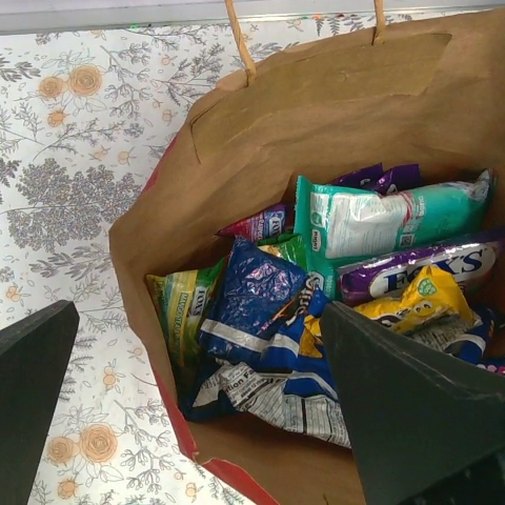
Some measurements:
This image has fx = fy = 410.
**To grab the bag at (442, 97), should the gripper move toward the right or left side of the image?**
Right

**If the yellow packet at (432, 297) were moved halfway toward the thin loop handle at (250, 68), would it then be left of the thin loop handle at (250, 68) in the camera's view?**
No

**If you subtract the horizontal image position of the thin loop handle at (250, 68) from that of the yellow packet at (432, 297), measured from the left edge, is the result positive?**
Yes

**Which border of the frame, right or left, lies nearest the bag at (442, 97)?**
Right

